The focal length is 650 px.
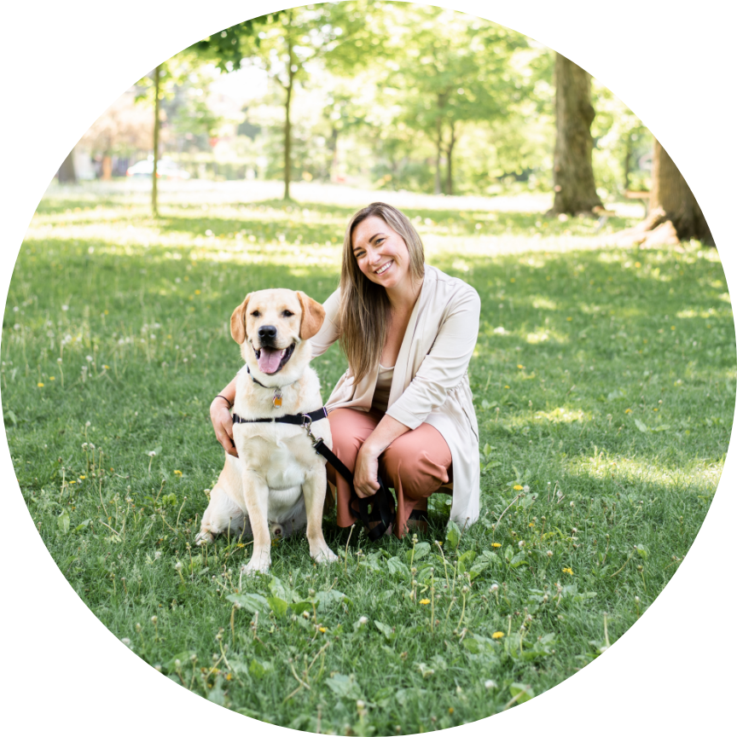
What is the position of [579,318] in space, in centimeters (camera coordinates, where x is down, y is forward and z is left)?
(-63, 816, -266)

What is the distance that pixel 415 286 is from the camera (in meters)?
3.75

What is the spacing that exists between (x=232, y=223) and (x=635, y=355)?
10546mm

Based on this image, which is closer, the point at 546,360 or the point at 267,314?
the point at 267,314

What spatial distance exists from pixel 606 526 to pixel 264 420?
6.54 ft

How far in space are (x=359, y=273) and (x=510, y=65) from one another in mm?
32666

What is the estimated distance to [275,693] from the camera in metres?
2.46

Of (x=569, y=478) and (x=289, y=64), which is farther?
(x=289, y=64)

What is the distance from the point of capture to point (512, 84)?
3284cm

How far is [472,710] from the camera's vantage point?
2412mm

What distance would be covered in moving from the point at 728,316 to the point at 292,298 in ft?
22.5

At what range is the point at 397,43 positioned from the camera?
26.0 metres

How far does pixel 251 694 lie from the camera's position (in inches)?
97.3

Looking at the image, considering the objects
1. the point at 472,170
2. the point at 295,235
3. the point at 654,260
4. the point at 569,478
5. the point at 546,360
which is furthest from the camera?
the point at 472,170

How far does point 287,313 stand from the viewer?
3318 millimetres

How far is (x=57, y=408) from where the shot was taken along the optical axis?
17.3 feet

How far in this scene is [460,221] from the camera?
16344 millimetres

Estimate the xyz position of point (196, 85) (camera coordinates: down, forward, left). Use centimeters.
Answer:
(-1093, 2503, 665)

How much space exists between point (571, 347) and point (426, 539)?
4138mm

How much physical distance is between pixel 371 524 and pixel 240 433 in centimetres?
92

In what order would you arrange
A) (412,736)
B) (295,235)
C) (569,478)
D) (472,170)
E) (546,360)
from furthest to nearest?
(472,170) > (295,235) > (546,360) > (569,478) > (412,736)

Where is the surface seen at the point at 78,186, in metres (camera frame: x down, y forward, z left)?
(-8.59, 30.53, 13.70)

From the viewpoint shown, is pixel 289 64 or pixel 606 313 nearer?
pixel 606 313
